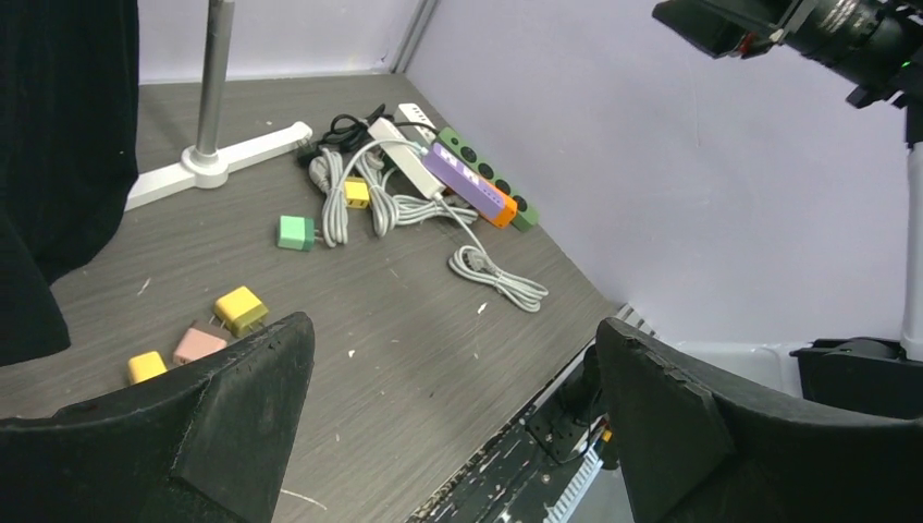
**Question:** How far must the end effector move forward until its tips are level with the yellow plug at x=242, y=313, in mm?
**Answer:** 211

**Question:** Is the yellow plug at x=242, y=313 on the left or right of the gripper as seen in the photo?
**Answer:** left

